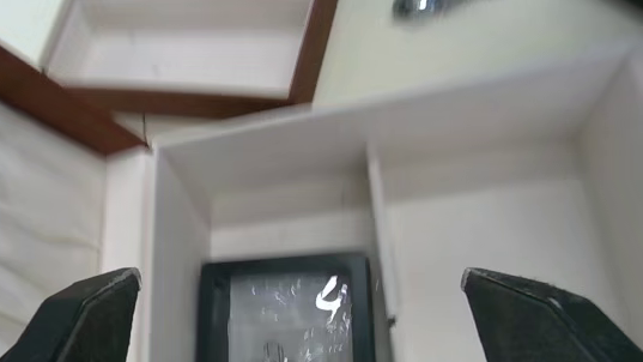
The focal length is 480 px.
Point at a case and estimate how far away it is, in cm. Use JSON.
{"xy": [286, 343], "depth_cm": 19.2}
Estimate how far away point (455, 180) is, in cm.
19.8
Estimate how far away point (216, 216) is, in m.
0.228
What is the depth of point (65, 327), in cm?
6.9
